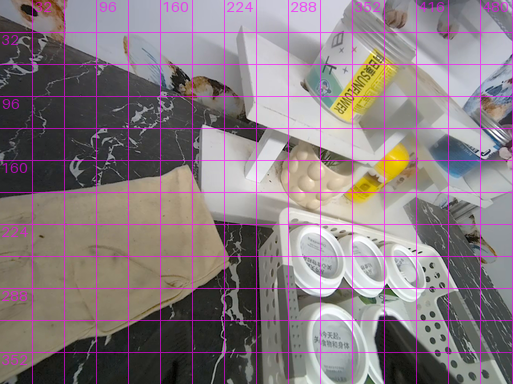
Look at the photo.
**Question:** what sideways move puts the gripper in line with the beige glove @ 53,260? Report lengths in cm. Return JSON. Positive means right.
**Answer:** {"right_cm": -18.2}

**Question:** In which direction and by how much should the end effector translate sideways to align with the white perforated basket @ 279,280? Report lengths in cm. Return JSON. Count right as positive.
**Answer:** {"right_cm": -0.6}

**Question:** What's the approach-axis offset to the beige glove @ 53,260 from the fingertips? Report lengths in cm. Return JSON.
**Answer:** {"estimate_cm": 8.7}

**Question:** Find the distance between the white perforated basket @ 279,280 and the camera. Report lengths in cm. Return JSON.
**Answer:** {"estimate_cm": 23.4}

